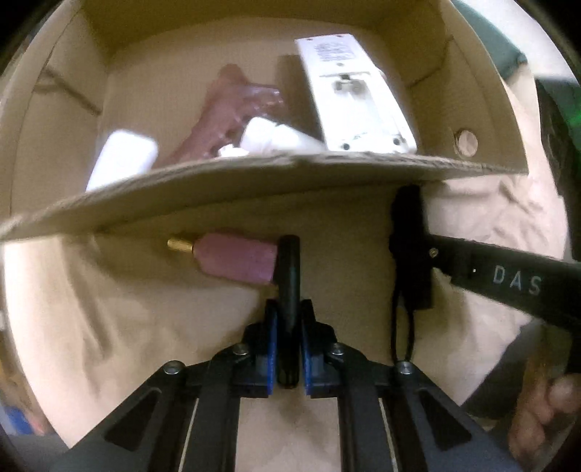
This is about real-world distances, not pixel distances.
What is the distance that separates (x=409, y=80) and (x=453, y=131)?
0.234 feet

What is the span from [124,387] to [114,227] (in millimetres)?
105

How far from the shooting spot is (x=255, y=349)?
8.2 centimetres

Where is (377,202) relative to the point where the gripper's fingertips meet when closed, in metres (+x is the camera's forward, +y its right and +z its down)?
(0.010, 0.060, -0.065)

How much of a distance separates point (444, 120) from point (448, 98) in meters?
0.02

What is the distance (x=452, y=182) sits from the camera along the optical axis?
15.7 cm

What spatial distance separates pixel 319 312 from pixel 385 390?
6.6cm

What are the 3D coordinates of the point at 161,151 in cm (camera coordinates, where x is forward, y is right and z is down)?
(12.0, -8.3, -6.2)

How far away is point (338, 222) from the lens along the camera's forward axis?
0.440ft

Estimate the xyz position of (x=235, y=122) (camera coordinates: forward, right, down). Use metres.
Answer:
(0.123, -0.033, -0.079)

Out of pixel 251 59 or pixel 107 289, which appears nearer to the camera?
pixel 107 289

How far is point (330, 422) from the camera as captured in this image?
0.11 meters

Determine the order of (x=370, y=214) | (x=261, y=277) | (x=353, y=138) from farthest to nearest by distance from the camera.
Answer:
(x=370, y=214) > (x=261, y=277) > (x=353, y=138)

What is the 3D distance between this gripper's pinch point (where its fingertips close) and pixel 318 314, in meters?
0.02

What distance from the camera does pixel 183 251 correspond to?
117 millimetres

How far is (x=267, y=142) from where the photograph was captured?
0.372 feet

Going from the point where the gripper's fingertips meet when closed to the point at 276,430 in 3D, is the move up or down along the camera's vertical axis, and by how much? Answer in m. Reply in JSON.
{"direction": "down", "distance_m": 0.080}

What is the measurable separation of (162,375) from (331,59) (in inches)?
7.31

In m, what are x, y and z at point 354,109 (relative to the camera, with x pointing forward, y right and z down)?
(0.099, 0.035, -0.073)

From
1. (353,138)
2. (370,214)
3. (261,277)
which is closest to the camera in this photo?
(353,138)

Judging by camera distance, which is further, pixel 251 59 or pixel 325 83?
pixel 251 59

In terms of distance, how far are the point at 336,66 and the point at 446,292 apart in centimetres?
17.8

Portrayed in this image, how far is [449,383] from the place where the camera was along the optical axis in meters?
0.13

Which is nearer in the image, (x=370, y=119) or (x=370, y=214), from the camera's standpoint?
(x=370, y=119)

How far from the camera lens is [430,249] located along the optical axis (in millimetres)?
108

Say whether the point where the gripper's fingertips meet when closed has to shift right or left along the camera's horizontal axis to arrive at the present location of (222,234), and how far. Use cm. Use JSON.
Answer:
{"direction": "left", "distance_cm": 3.5}

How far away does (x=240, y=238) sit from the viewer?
0.12 metres
